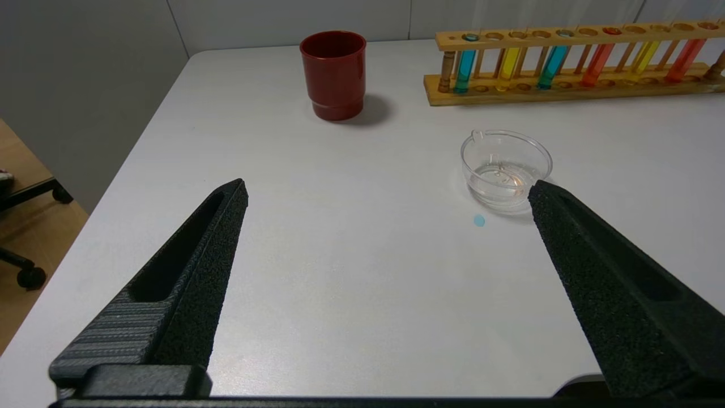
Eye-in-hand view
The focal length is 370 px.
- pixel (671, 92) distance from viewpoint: 49.7 centimeters.
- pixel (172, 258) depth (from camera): 8.6 centimeters.
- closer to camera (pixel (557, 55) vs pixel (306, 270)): Pixel (306, 270).
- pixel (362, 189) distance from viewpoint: 39.6 centimeters.
